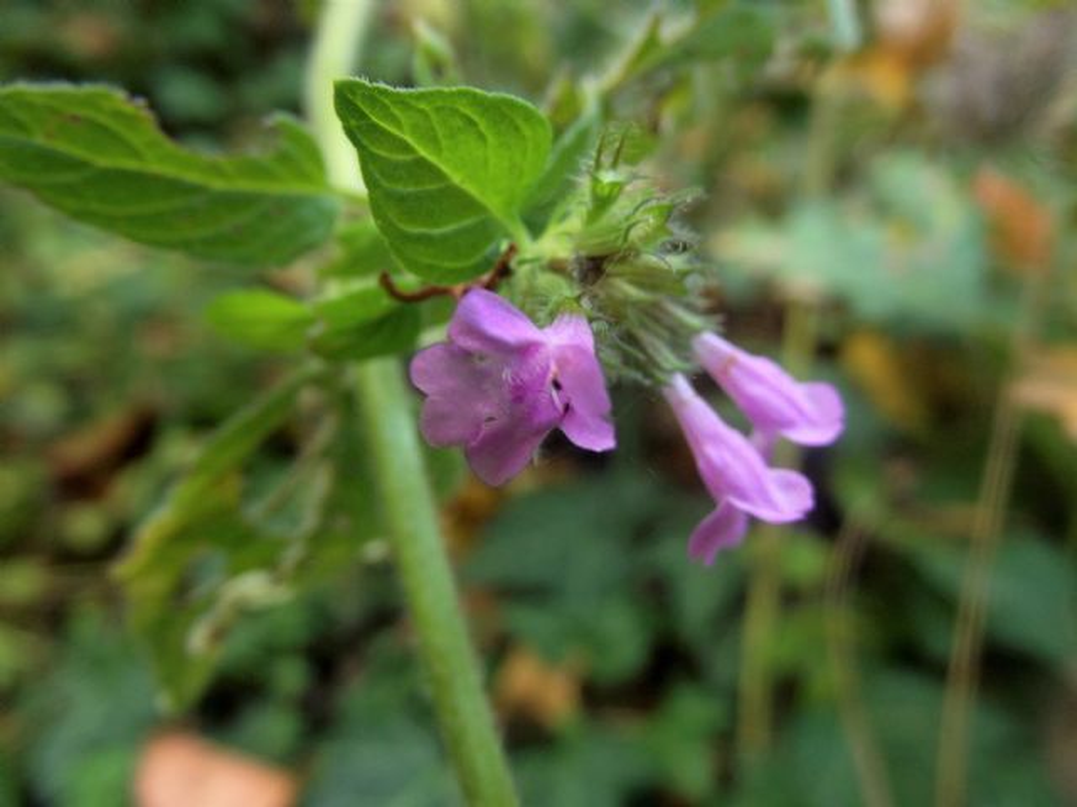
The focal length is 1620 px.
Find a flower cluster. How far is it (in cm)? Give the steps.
Pixel: (633, 342)
Edge pixels: (478, 288), (828, 443)
Size in the image = √((828 - 478)² + (443 - 288)²) = 383 px
True size ≈ 2.7 cm
Distance from the camera = focal length × true size / size in the image = 1620 × 2.7 / 383 = 11.4 cm
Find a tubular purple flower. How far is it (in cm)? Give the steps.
Pixel: (510, 385)
Edge pixels: (411, 374), (608, 399)
Size in the image = √((608 - 411)² + (399 - 374)²) = 199 px
True size ≈ 1.3 cm
Distance from the camera = focal length × true size / size in the image = 1620 × 1.3 / 199 = 10.6 cm
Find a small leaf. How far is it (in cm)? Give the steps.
Pixel: (445, 170)
Edge pixels: (360, 79), (504, 236)
Size in the image = √((504 - 360)² + (236 - 79)²) = 213 px
True size ≈ 1.4 cm
Distance from the camera = focal length × true size / size in the image = 1620 × 1.4 / 213 = 10.6 cm
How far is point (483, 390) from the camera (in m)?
0.11
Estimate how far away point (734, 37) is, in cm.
15.8
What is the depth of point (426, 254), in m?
0.11
